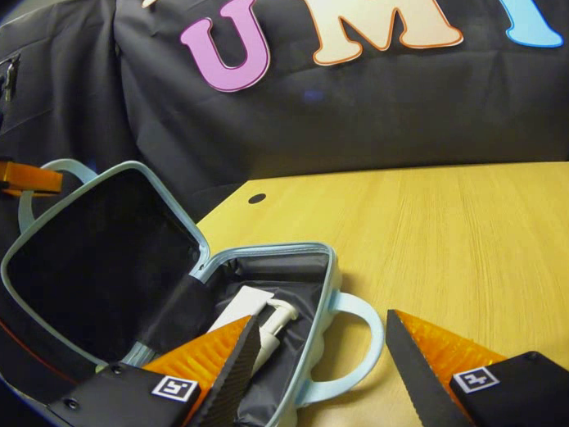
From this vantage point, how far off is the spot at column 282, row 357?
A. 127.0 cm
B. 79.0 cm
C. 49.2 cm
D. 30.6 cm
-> D
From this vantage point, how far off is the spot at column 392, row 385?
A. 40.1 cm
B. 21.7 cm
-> B
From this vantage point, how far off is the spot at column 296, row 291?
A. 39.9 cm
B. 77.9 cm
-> A
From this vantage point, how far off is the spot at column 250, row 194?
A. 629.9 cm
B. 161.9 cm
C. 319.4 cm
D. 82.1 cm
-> D
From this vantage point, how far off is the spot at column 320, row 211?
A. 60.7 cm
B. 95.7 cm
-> A
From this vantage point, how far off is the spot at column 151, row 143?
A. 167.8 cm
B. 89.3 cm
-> B
